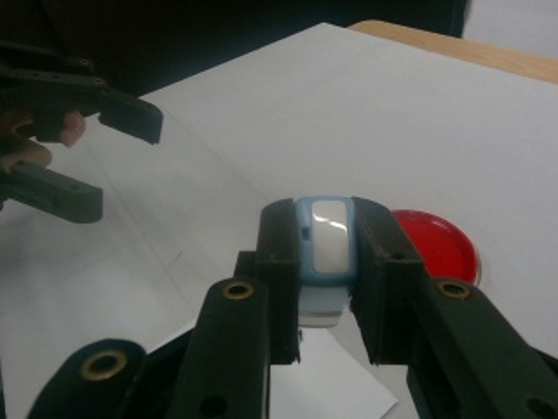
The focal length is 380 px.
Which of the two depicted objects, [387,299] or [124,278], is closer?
[387,299]

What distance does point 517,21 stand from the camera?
144.4cm

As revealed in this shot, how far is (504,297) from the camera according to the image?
20.7 cm

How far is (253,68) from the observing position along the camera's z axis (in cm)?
48.8

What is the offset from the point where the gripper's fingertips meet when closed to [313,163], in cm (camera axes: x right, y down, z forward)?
(1.8, -4.6, 21.4)

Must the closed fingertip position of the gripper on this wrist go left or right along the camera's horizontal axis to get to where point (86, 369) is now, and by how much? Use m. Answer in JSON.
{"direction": "left", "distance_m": 0.040}

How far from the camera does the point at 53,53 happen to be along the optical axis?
233mm

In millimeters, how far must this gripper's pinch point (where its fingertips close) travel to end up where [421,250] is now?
135

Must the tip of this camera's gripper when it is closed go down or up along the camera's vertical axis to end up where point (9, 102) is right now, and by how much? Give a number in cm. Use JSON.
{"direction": "up", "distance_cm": 6.7}

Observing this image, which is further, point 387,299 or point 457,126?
point 457,126

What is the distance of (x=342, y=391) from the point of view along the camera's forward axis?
0.607ft

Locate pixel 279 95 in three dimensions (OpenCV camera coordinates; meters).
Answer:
(0.001, -0.128, 0.425)

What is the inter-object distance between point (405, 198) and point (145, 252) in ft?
0.64

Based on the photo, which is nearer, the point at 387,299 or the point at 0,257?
the point at 387,299

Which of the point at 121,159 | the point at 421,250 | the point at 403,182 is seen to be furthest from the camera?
the point at 121,159

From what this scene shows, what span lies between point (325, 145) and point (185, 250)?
155mm

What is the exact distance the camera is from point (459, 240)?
0.22 metres

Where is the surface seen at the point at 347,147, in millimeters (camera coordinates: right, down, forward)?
(61, -55, 335)

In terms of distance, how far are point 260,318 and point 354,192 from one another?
237 millimetres

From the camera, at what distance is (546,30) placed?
54.51 inches

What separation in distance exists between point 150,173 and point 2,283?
0.462 ft

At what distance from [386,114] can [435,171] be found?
97 millimetres

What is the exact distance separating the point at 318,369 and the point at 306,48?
0.44 metres

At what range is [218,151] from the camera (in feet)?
1.19

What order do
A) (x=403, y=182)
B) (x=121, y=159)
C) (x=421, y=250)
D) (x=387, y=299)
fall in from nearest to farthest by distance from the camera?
(x=387, y=299), (x=421, y=250), (x=403, y=182), (x=121, y=159)

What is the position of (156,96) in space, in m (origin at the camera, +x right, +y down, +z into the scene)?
(-0.152, -0.139, 0.470)

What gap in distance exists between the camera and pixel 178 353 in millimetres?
67
